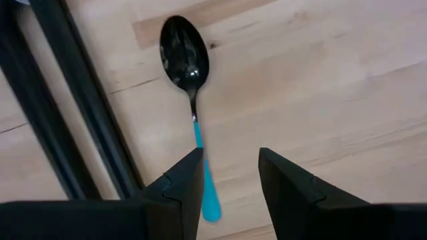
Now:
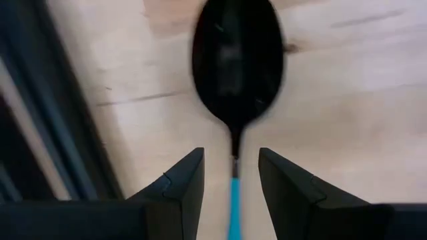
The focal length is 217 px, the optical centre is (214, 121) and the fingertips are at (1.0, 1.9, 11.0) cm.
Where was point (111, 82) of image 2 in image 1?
[119, 78]
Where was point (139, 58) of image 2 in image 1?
[134, 61]
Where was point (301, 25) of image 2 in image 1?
[215, 32]
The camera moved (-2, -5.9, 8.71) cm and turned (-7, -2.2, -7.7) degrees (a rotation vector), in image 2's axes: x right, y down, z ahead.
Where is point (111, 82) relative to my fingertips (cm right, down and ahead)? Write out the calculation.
Same point in image 1: (119, 78)
Lens distortion: small
Without the rotation = (119, 78) rotated by (7, 2.2, 7.7) degrees = (134, 38)
Disparity in y = 38 - 82 = -44 px
Pixels from centre = 38 - 121 = -83 px
Depth = (focal length * move down - pixels from centre * move ahead) / disparity = (217 * (-5.9) - (-83) * 8.71) / (-44) = (-1280.3 - (-722.93)) / (-44) = -557.37 / (-44) = 12.7 cm
Right of the camera = (x - centre x) * depth / focal length = (111 - 214) * 12.7 / 217 = -6.0 cm
Down from the camera = (y - centre y) * depth / focal length = (82 - 121) * 12.7 / 217 = -2.3 cm
Offset = (right, down, depth) - fingertips = (-6.0, -2.3, 12.7) - (1.0, 1.9, 11.0) = (-7.0, -4.2, 1.7) cm
Between the fingers? no
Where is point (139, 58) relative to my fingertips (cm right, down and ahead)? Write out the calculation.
Same point in image 1: (134, 61)
Lens distortion: small
Without the rotation = (134, 61) rotated by (7, 2.2, 7.7) degrees = (151, 22)
Disparity in y = 22 - 58 = -36 px
Pixels from centre = 22 - 121 = -99 px
Depth = (focal length * move down - pixels from centre * move ahead) / disparity = (217 * (-5.9) - (-99) * 8.71) / (-36) = (-1280.3 - (-862.29)) / (-36) = -418.01 / (-36) = 11.6 cm
Right of the camera = (x - centre x) * depth / focal length = (139 - 214) * 11.6 / 217 = -4.0 cm
Down from the camera = (y - centre y) * depth / focal length = (58 - 121) * 11.6 / 217 = -3.4 cm
Offset = (right, down, depth) - fingertips = (-4.0, -3.4, 11.6) - (1.0, 1.9, 11.0) = (-5.0, -5.3, 0.6) cm
Between the fingers? no
